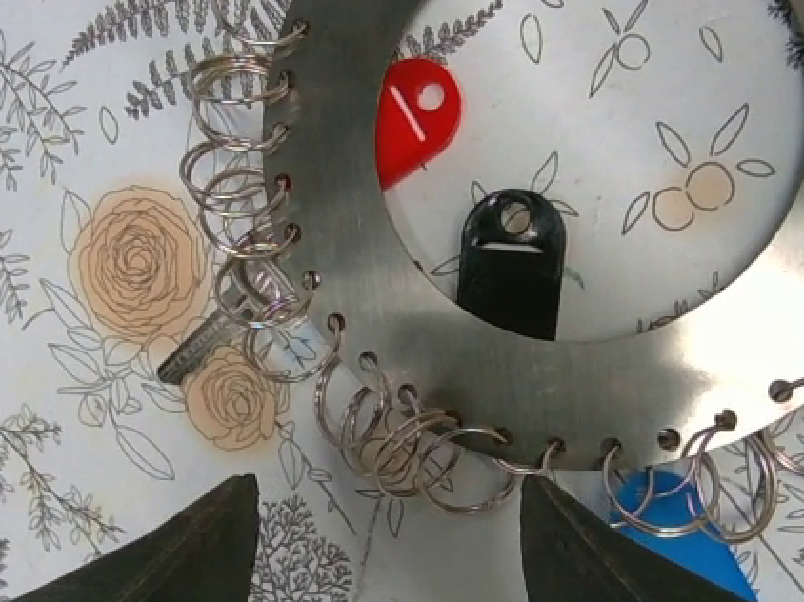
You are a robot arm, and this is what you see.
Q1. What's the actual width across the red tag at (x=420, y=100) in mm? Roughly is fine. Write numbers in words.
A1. eighteen millimetres

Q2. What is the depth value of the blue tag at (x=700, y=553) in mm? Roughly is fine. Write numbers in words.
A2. one hundred fifty-four millimetres

